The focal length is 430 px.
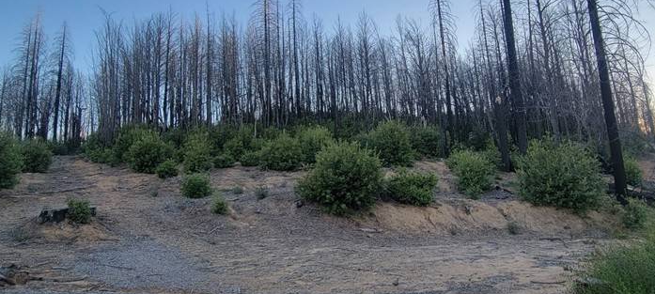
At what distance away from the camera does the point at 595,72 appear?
13.8 metres

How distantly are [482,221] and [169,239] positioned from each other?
8.32 meters

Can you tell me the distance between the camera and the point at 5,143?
13791 mm

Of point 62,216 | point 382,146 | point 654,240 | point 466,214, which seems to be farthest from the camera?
point 382,146

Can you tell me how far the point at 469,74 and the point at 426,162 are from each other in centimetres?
981

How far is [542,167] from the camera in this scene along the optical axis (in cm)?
1311

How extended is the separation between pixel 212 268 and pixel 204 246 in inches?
69.6

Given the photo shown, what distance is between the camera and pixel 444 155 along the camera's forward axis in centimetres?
2192

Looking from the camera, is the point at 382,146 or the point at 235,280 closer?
the point at 235,280

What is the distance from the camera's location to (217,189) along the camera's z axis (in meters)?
14.2

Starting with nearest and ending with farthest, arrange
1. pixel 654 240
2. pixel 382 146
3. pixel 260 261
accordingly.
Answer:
pixel 654 240
pixel 260 261
pixel 382 146

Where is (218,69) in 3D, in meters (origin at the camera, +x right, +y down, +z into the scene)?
(-6.78, -4.84, 27.05)

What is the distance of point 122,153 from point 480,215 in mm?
16094

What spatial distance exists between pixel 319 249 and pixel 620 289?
615 cm

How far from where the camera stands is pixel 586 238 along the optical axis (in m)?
11.0

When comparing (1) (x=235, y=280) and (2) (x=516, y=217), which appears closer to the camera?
(1) (x=235, y=280)

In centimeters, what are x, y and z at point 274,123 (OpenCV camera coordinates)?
(-318, -145, 2631)

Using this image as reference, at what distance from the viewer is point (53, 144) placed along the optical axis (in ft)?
93.7

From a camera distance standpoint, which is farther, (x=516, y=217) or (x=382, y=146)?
(x=382, y=146)

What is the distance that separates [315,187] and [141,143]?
31.5 feet

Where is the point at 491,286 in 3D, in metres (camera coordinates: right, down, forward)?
(2.38, 2.03, 6.16)

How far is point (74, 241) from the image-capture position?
918cm

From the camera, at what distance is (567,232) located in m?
11.8
